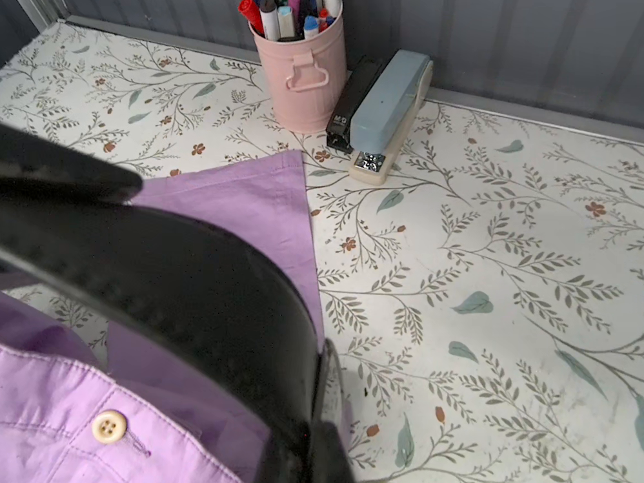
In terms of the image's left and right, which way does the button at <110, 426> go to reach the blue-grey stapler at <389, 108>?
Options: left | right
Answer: right
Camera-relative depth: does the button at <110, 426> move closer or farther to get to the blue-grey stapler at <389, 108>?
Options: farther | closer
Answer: farther
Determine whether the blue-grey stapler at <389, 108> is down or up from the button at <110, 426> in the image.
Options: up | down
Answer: up
